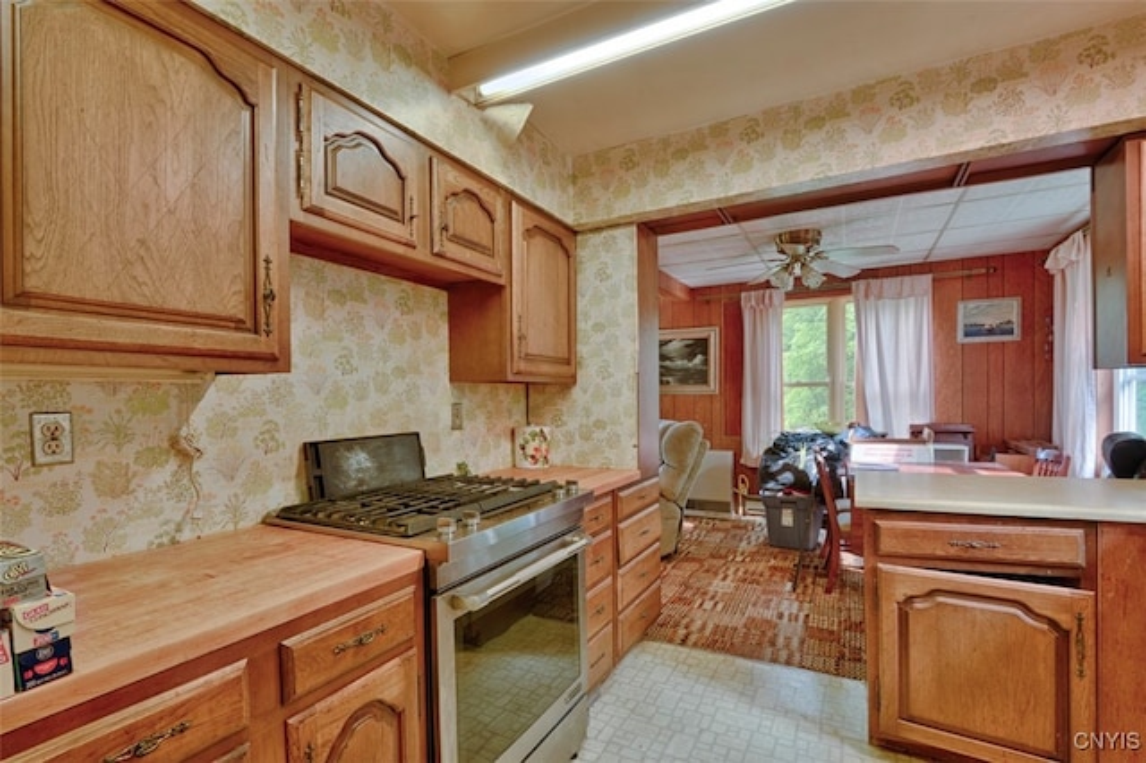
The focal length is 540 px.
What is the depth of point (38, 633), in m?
0.752
